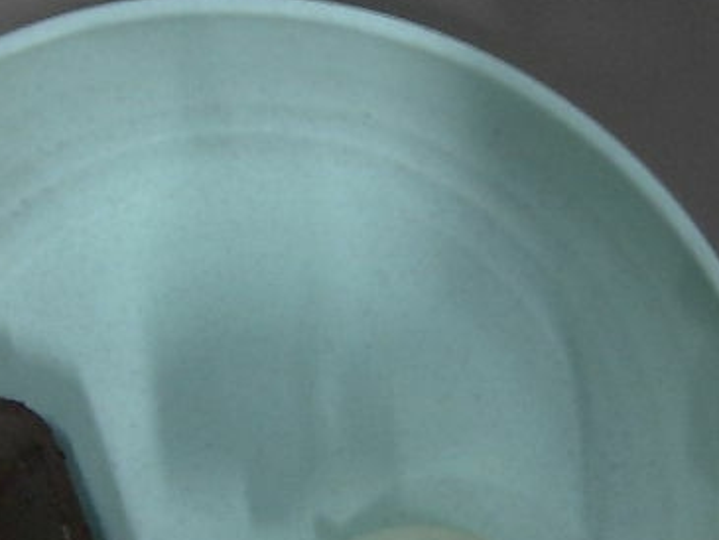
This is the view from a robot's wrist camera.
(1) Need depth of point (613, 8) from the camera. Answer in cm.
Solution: around 17.1cm
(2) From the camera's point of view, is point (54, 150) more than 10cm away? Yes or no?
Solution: yes
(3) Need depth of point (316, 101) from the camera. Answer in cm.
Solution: around 16.5cm
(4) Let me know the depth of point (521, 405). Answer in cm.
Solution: around 18.0cm
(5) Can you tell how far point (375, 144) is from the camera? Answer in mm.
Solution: around 169mm
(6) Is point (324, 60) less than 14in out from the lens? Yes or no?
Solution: yes
